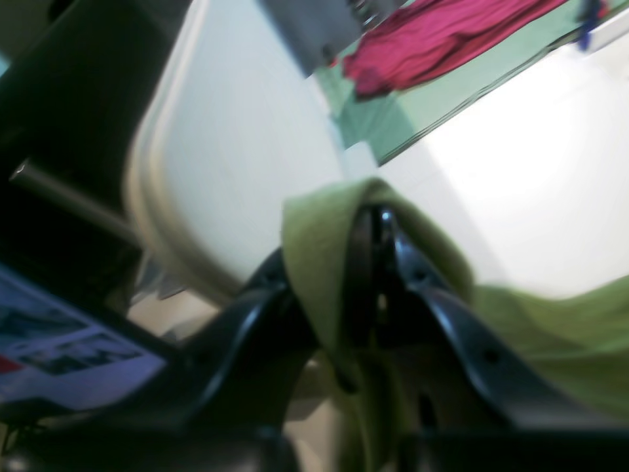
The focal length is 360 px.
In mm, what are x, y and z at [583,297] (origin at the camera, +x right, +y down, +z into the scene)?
(345, 79, 421)

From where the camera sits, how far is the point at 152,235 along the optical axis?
210 mm

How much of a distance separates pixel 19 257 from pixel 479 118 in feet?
2.531

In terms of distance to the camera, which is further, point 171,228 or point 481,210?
point 481,210

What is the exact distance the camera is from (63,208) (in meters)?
0.863

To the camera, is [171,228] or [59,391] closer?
[171,228]

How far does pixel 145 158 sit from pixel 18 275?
24.8cm

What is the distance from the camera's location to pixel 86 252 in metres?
0.933

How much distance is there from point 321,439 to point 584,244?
0.475 m

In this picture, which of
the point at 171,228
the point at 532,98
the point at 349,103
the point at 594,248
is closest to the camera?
the point at 171,228

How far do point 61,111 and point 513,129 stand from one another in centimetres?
96.0

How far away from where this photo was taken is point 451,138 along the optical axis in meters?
0.743

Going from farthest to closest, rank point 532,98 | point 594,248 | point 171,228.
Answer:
point 532,98 → point 594,248 → point 171,228

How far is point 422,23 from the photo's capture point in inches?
44.31

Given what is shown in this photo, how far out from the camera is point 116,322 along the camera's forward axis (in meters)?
0.419

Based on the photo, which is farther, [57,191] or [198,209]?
[57,191]

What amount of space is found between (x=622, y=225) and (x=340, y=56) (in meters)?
1.231

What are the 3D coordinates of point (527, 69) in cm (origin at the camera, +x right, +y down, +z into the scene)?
(45.2, -35.4, 71.3)

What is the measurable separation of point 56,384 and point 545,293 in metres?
0.685

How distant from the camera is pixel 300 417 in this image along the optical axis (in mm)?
581

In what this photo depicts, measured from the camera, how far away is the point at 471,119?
739mm

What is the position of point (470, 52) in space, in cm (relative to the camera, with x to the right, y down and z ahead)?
(39.8, -46.6, 87.1)

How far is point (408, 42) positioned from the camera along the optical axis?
3.659 feet
